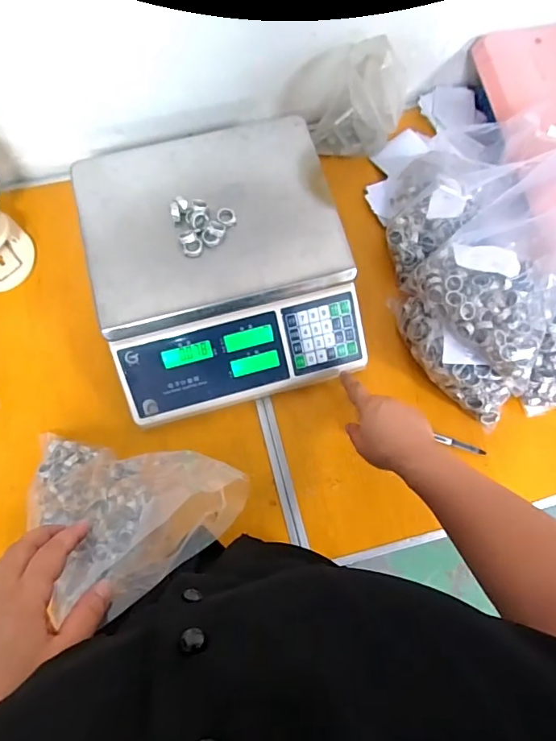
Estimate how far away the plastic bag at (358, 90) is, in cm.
60.4
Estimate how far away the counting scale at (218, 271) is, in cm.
54.7
